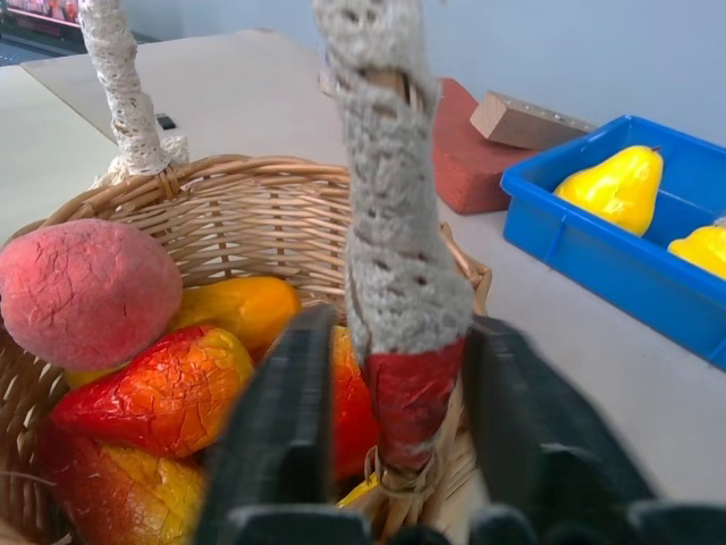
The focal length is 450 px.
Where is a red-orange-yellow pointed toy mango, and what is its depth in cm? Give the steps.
Position in the image: (159, 393)
Edge pixels: (101, 441), (249, 354)
Apparent span = √((249 - 101)² + (441 - 354)²) = 172 px
Physical span ≈ 5.9 cm
Distance from the camera = focal length · physical span / apparent span = 450 · 5.9 / 172 = 15.4 cm
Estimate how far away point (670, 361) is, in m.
0.286
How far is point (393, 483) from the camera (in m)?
0.096
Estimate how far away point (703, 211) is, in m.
0.412
